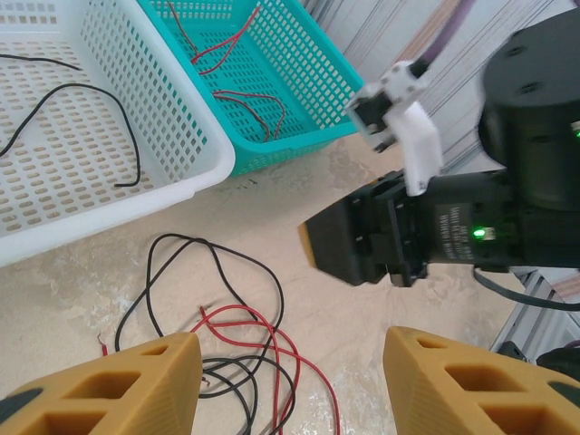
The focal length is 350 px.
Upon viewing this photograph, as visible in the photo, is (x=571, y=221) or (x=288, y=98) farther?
(x=288, y=98)

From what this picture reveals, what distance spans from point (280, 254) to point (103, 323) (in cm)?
20.1

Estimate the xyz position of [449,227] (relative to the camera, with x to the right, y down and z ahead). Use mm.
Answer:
(93, 7, 202)

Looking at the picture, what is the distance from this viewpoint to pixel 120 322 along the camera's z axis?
0.318 metres

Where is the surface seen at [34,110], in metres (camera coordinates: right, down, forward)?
(-0.265, -0.111, 0.368)

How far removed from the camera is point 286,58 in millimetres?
573

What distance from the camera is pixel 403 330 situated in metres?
0.086

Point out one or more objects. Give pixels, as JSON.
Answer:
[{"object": "cables", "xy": [245, 323]}]

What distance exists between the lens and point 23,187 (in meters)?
0.331

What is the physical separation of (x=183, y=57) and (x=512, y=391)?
394 millimetres

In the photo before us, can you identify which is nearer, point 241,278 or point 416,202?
point 416,202

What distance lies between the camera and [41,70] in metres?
0.401

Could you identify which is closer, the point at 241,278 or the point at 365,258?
the point at 365,258

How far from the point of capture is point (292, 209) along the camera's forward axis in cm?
47.4

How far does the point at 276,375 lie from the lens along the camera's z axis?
35.2 centimetres

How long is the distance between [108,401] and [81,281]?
304 mm

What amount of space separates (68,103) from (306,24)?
1.158ft

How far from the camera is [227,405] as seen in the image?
322mm
